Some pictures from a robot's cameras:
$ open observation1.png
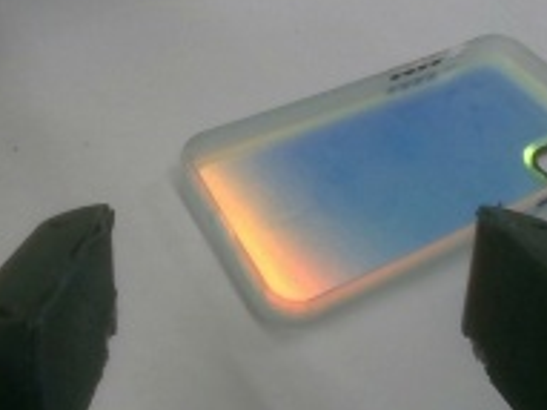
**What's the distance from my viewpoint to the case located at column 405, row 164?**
21.9 centimeters

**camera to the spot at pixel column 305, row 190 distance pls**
21.0 centimeters

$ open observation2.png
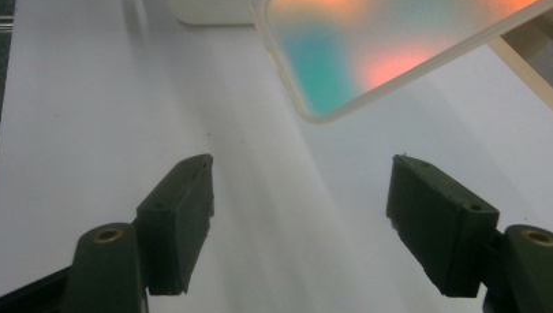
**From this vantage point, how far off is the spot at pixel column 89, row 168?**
17.6 centimeters

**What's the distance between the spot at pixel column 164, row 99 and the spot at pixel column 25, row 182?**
9.7 centimeters

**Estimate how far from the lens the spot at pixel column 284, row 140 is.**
22.1 centimeters

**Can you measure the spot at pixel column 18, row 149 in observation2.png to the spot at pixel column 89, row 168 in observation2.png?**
4.1 centimeters

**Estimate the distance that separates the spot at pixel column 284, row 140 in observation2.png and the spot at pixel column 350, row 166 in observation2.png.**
5.3 centimeters

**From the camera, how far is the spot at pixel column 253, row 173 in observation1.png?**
21.2 centimeters

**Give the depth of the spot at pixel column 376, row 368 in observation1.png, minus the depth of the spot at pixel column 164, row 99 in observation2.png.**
-4.1 centimeters

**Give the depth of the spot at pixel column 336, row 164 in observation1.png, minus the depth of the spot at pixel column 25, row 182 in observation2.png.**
5.4 centimeters

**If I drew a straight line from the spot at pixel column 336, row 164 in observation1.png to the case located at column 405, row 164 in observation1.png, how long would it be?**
2.4 centimeters

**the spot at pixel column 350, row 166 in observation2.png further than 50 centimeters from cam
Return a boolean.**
false

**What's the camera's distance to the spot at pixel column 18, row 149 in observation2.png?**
17.1 centimeters

